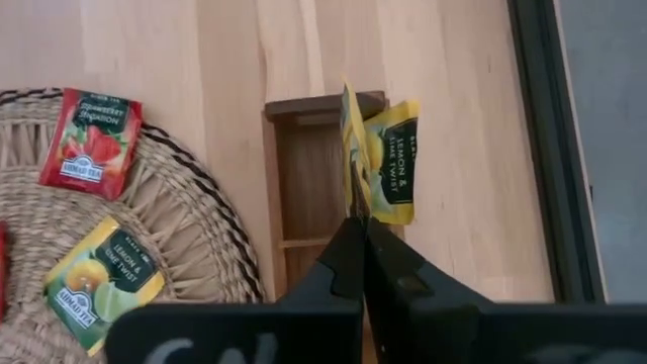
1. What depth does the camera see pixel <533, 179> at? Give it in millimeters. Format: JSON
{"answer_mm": 243}
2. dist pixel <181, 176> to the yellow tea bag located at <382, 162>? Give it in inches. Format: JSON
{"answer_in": 6.0}
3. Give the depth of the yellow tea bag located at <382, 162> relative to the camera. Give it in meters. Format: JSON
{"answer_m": 0.192}
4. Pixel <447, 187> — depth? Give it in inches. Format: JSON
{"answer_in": 9.7}
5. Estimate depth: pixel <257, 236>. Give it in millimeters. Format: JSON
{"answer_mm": 247}
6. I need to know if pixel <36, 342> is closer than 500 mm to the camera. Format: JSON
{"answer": true}
